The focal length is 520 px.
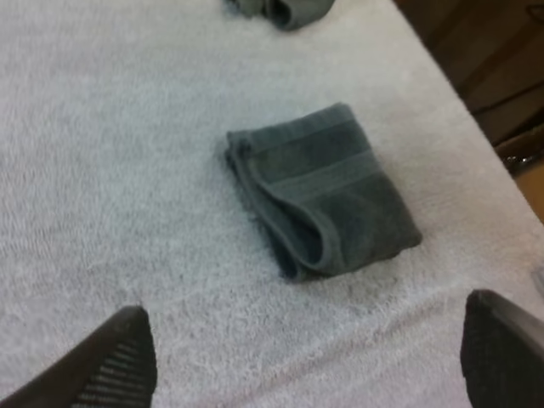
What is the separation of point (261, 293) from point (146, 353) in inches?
11.76

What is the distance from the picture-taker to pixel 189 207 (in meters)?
0.399

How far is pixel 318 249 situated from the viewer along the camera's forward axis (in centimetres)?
40.9

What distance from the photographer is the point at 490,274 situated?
560mm

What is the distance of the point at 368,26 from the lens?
0.713m

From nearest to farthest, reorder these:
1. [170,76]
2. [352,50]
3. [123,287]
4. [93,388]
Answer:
[93,388]
[123,287]
[170,76]
[352,50]

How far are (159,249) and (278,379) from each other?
0.406ft

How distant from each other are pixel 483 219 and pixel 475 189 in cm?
4.4

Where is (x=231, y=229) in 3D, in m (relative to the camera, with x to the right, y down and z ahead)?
(-0.041, 0.013, 0.409)

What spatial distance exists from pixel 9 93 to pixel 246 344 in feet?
0.802

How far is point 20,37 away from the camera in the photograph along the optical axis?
401 millimetres

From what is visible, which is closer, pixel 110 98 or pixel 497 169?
pixel 110 98

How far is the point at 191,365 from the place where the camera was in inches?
13.19

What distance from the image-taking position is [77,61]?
16.45 inches

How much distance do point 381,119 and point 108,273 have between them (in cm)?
38.3

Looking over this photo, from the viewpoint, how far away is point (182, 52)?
488mm

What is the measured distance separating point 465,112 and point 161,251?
0.523m

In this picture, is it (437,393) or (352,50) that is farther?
(352,50)

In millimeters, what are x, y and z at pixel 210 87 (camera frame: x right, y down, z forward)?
(-68, -116, 482)

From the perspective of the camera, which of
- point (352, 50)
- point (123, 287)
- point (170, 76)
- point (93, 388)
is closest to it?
point (93, 388)

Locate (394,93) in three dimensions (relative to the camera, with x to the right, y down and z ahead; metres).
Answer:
(0.141, -0.150, 0.655)

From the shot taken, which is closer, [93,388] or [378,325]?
[93,388]

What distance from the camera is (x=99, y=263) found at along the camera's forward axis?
1.108ft
